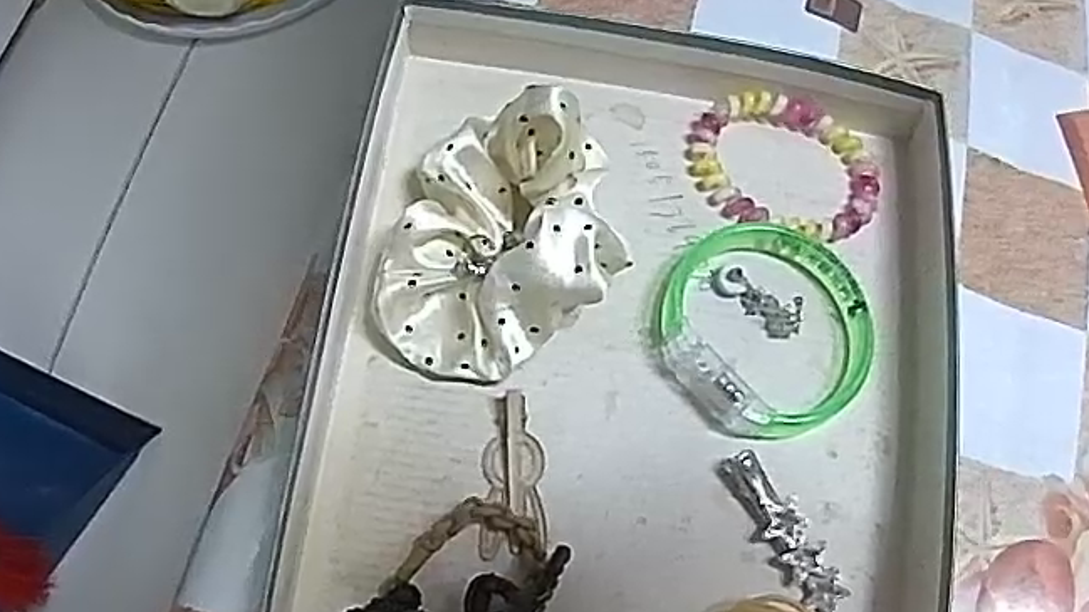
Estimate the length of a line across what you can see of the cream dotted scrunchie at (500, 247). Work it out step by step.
Real size ≈ 7.8 cm
Edges: (420, 159), (567, 325)
Size in the image = √((567 − 420)² + (325 − 159)²) = 222 px
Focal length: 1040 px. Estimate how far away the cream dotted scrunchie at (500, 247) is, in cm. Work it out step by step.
Depth = focal length × real size ÷ size in the image = 1040 × 7.8 ÷ 222 = 36.5 cm
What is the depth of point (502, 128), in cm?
33.7
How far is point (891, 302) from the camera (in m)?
0.36
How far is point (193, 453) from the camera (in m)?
0.96
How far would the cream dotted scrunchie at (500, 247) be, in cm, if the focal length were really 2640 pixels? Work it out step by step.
Depth = focal length × real size ÷ size in the image = 2640 × 7.8 ÷ 222 = 92.8 cm
